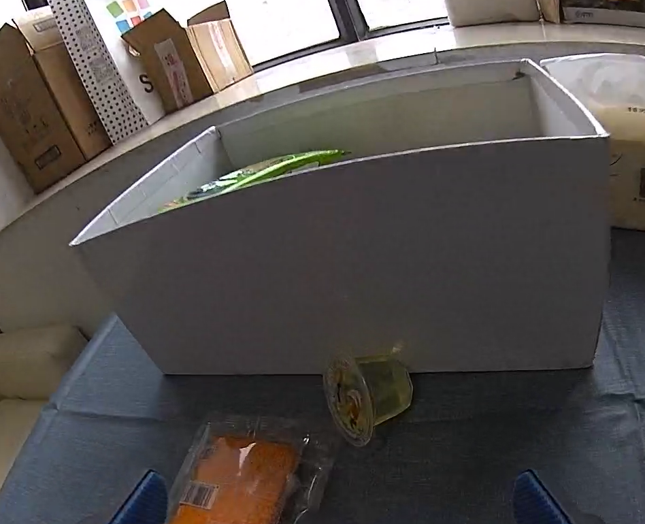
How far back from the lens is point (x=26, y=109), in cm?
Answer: Maybe 69.0 centimeters.
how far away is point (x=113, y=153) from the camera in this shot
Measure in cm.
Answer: Somewhere near 61.0 centimeters.
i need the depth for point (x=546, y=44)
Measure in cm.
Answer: 31.6 centimeters.
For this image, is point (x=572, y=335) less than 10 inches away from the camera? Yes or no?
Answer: yes
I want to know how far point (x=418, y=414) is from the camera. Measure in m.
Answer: Somewhere near 0.191 meters.
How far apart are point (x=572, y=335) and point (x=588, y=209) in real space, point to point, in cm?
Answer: About 6.6 centimeters.
